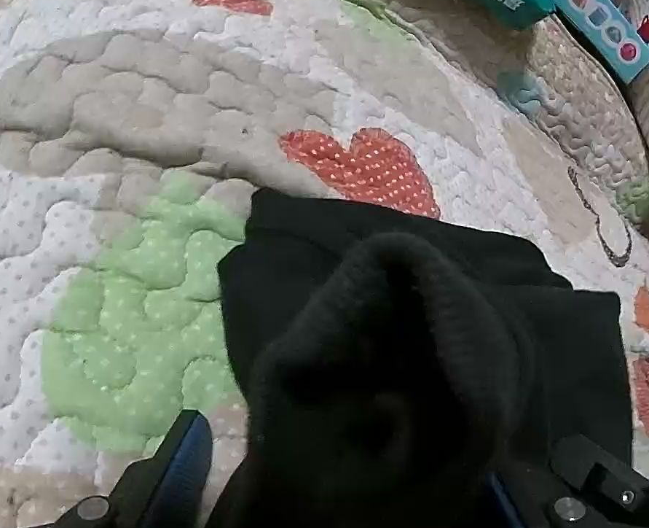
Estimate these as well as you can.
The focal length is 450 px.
Give me the depth of the blue toy box at (596, 12). Say it as you would aloud. Answer: thirty-eight centimetres
Work out how far the heart-patterned quilt at (57, 188) is from the camera's viewpoint. Say it as you would aloud. Answer: twelve centimetres
What distance separates the point at (158, 34) from the camera? Say it as you would aloud. Answer: seventeen centimetres
I want to know how far the point at (517, 101) is from the camera. Say it as you would aloud. Answer: thirty-eight centimetres
